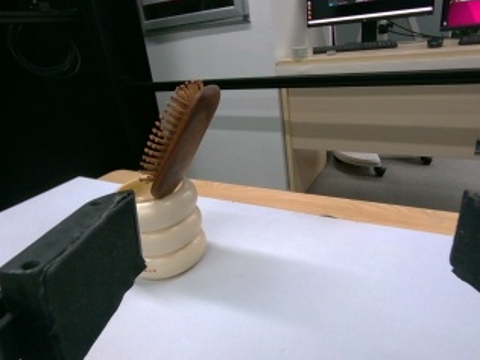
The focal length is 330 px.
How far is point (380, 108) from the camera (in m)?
1.376
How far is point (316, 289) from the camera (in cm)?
34.4
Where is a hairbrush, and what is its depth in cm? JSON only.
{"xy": [180, 128], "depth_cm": 30.4}
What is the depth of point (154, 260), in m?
0.365
